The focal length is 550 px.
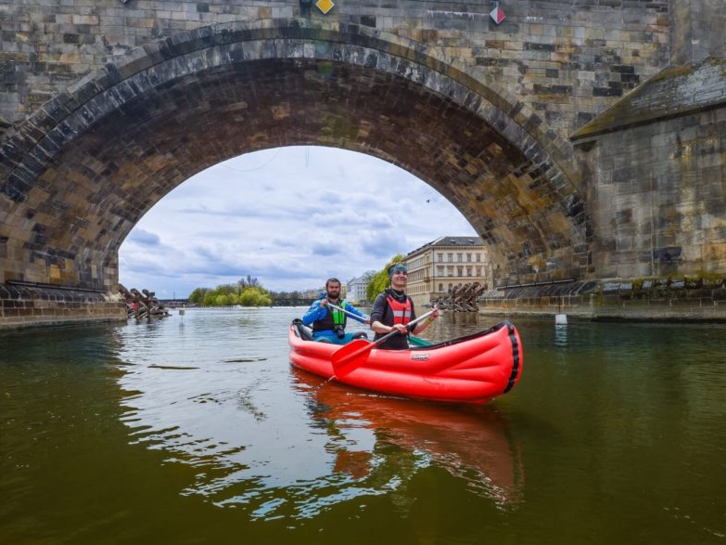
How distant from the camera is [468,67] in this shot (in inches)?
537

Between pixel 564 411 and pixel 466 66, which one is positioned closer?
pixel 564 411

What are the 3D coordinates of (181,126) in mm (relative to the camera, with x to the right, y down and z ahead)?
(-5018, -4028, 15311)

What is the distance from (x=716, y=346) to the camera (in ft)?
26.9

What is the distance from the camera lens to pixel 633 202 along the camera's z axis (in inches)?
519

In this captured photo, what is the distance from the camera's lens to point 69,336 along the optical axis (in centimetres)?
1258

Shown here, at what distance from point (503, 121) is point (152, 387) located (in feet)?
36.0

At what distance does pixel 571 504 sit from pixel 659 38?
49.8 feet

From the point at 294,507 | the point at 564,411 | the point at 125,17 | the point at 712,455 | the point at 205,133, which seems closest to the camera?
the point at 294,507

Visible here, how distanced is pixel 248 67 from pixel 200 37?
1.22 meters

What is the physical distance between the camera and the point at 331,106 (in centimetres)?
1581

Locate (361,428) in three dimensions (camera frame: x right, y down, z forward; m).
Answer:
(-0.01, 1.20, 4.22)

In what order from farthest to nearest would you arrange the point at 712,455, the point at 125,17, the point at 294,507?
the point at 125,17
the point at 712,455
the point at 294,507

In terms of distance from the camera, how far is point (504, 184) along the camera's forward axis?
16.0 meters

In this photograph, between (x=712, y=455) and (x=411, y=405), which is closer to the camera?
(x=712, y=455)

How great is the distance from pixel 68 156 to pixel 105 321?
6.99 m

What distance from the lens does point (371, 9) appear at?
522 inches

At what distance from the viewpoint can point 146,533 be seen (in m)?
2.41

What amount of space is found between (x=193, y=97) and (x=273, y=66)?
2.25 m

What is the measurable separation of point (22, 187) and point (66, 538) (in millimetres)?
12977

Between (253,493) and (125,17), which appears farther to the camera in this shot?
(125,17)

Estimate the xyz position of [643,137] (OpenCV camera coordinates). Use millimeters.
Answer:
(6825, -3264, 13135)

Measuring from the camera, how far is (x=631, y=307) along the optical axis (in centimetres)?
1272
